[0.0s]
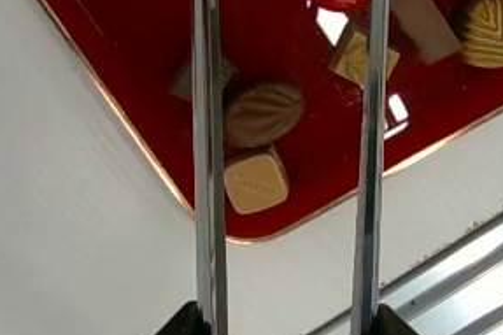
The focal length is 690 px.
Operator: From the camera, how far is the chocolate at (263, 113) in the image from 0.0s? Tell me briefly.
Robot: 26.8cm.
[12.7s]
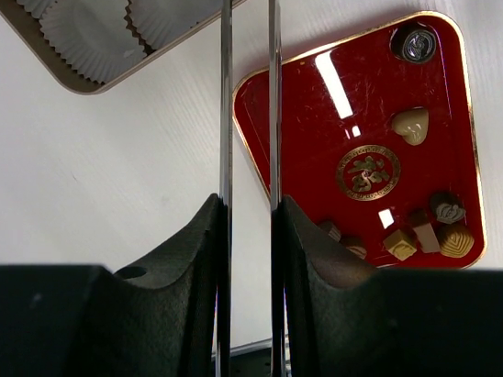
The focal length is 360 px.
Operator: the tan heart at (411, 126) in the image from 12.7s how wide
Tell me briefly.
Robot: About 2.7cm.
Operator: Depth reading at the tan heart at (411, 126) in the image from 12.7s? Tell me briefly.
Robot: The tan heart at (411, 126) in the image from 12.7s sits about 27.6cm away.
